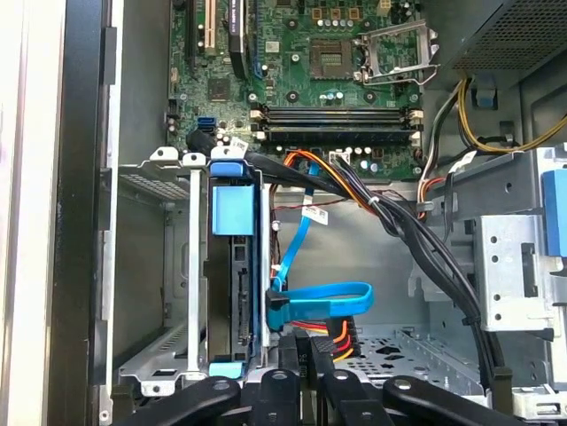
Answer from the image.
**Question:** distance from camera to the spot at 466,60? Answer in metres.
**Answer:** around 0.300 metres

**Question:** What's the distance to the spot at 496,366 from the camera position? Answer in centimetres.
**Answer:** around 17.0 centimetres

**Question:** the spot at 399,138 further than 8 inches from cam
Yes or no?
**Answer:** yes

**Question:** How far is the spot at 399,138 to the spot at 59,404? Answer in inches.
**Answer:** around 12.2 inches

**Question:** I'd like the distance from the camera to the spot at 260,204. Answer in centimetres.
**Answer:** around 20.0 centimetres

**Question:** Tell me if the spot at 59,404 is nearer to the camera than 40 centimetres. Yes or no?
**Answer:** yes

